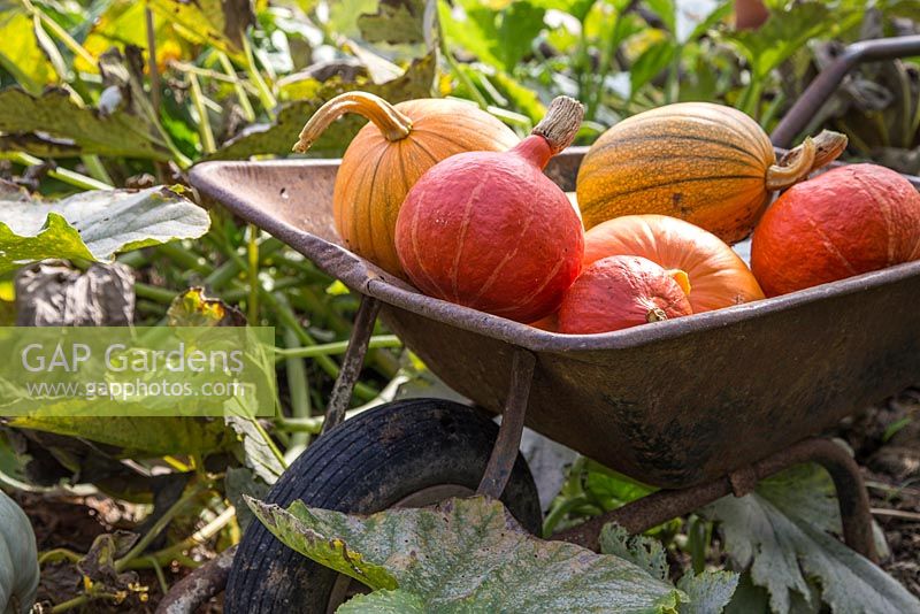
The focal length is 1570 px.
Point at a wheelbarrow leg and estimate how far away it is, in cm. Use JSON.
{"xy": [743, 486], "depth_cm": 174.6}
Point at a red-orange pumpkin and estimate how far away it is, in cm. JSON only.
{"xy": [497, 225], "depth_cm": 150.0}
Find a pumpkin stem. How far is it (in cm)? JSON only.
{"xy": [360, 107], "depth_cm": 161.3}
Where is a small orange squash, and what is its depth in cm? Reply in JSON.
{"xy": [692, 167], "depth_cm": 170.7}
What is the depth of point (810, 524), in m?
1.921
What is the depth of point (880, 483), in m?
2.323
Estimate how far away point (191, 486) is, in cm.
193.9
